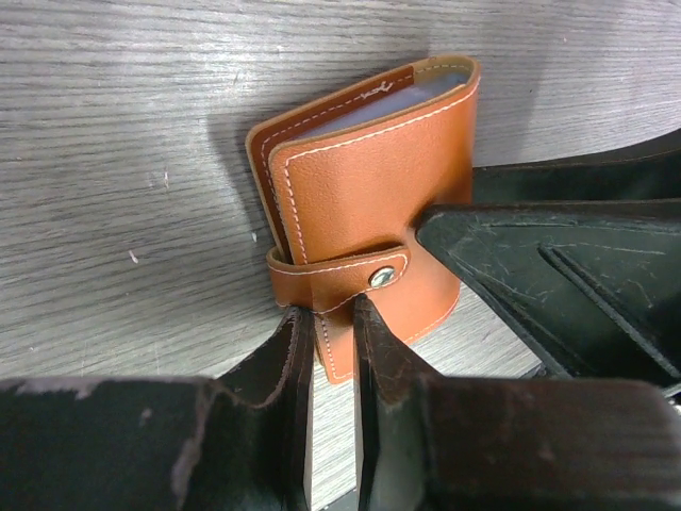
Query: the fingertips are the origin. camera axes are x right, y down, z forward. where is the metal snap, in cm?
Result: [1.7, -1.3, -1.2]
